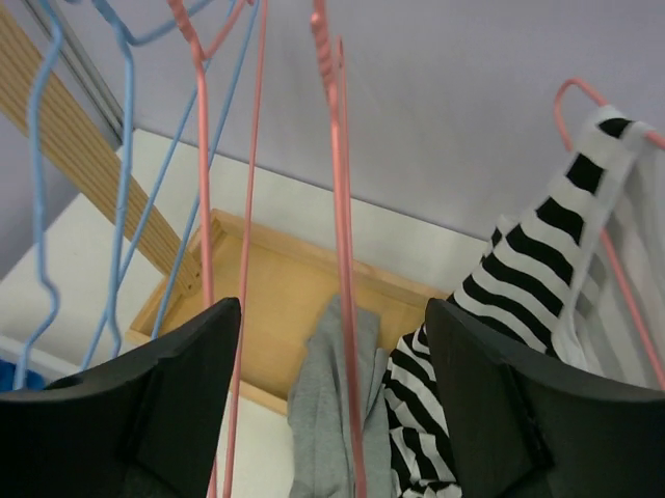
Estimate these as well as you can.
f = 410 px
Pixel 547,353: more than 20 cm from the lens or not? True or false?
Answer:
True
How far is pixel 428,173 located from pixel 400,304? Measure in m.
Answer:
0.202 m
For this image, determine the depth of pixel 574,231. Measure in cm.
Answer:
29.2 cm
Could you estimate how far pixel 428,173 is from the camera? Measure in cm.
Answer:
60.7 cm
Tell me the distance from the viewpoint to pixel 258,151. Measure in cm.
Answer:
73.3 cm
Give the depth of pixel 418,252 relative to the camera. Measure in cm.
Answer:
67.6 cm
